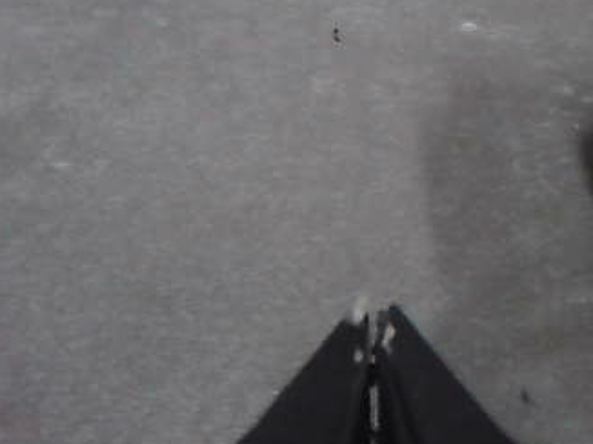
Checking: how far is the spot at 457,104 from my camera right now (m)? About 0.389 m
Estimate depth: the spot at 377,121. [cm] About 38.2 cm
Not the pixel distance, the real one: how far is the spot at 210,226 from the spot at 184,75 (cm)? About 12.5 cm
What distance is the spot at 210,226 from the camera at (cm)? About 33.0 cm
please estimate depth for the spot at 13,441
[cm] About 26.1 cm
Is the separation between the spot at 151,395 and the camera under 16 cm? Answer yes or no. No
